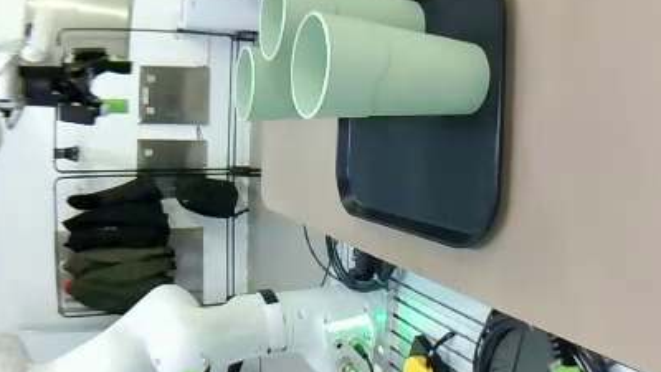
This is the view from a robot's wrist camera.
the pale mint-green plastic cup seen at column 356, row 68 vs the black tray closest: the pale mint-green plastic cup
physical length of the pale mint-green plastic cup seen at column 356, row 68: 172 mm
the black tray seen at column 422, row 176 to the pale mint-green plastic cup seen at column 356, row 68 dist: 202 mm
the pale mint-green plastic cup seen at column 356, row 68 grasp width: 73 mm
